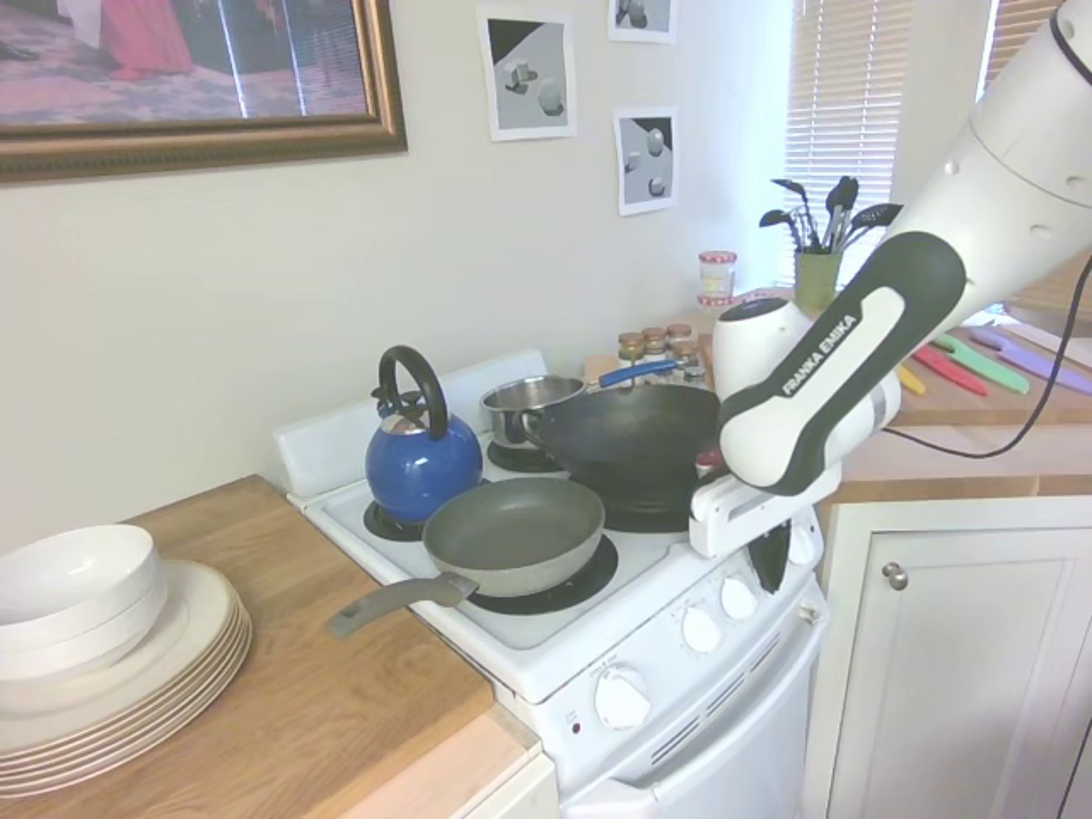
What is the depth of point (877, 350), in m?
0.458
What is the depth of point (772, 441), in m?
0.537
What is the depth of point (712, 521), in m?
0.693
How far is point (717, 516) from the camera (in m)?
0.694
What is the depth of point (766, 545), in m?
0.755
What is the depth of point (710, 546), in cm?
70.3
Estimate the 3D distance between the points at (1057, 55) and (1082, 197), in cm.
8.0
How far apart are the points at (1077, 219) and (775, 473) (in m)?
0.257
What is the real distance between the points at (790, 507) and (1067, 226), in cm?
41.3
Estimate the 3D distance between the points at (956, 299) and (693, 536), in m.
0.373
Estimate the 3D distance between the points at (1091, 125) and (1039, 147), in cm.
2.4
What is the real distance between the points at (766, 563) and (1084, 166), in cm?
50.6
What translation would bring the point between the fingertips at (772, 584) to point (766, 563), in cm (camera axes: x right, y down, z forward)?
-1.7, -3.2, -3.4
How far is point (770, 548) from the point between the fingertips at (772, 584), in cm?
6.6
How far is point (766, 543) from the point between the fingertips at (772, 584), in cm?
7.6
